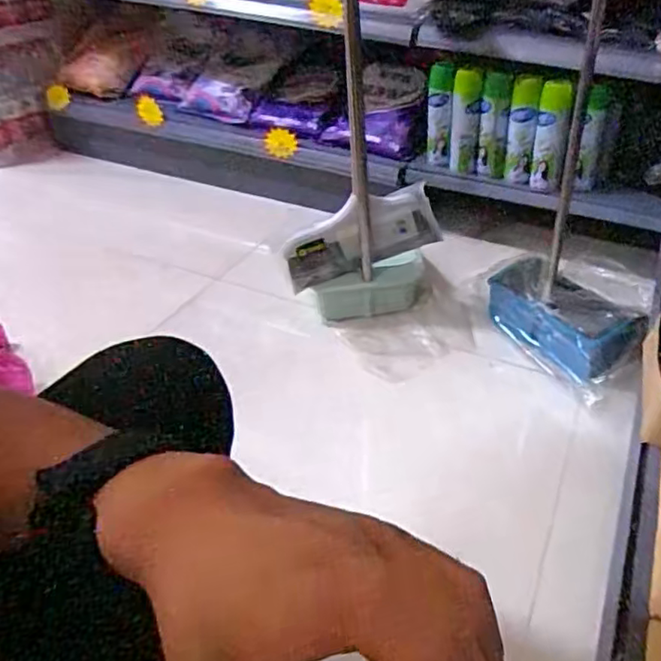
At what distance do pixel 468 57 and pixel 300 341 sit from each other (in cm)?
70.9

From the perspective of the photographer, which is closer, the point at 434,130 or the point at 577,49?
the point at 577,49

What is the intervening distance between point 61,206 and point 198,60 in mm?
633

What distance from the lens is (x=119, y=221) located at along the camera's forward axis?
1945 millimetres

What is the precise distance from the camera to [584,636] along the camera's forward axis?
2.451 feet

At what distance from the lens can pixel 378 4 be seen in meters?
1.240

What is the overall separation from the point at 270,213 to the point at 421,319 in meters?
0.677

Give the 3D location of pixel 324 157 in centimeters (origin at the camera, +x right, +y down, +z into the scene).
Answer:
(-1.0, -44.6, 149.0)

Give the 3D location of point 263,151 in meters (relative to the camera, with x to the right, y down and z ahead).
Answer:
(-0.168, -0.477, 1.558)

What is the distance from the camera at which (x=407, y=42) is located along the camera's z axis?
1.257 metres

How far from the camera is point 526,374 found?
1064 millimetres

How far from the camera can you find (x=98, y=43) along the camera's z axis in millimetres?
1681

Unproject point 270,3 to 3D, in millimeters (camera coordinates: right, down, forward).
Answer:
(-139, -776, 1346)

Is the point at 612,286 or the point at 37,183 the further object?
the point at 37,183

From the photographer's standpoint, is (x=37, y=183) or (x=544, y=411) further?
(x=37, y=183)

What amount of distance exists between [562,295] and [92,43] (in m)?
1.455

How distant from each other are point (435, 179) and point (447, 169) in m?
0.039

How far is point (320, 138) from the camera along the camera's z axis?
5.040 ft

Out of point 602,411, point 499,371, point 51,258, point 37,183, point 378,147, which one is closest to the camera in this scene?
point 602,411

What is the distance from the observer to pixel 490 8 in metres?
1.142

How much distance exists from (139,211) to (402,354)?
3.664 ft

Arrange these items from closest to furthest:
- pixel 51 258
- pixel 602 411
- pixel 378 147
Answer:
pixel 602 411
pixel 378 147
pixel 51 258

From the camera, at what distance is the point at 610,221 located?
1.208m
